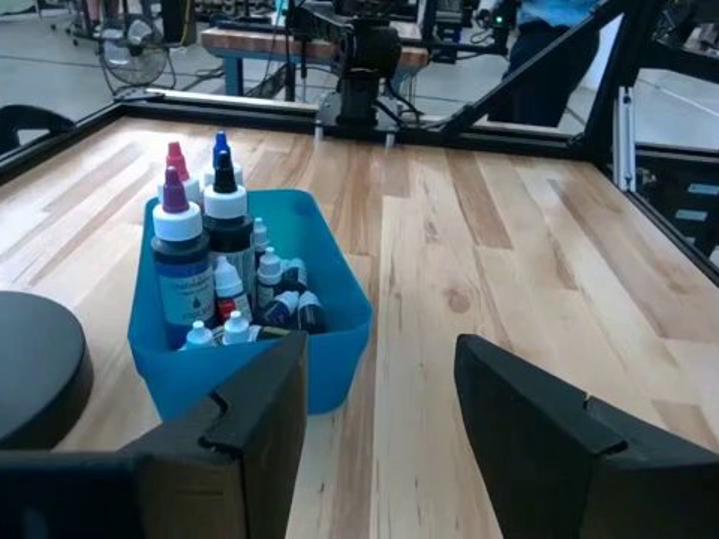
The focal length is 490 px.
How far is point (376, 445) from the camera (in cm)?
27.4
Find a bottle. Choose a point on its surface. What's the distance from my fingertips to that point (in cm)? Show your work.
Where the fingertips would meet: pixel (391, 359), depth ≈ 11.0 cm
Bottle: pixel (181, 240), depth ≈ 27.3 cm
Forward = object depth - fingertip depth = 27.3 - 11.0 = 16.3 cm
Right of the fingertips ≈ -10.3 cm
Down from the fingertips ≈ -3.8 cm
Distance = √(forward² + right² + down²) = √(16.3² + (-10.3)² + (-3.8)²) = 19.7 cm
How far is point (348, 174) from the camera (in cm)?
62.6
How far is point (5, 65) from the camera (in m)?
3.907
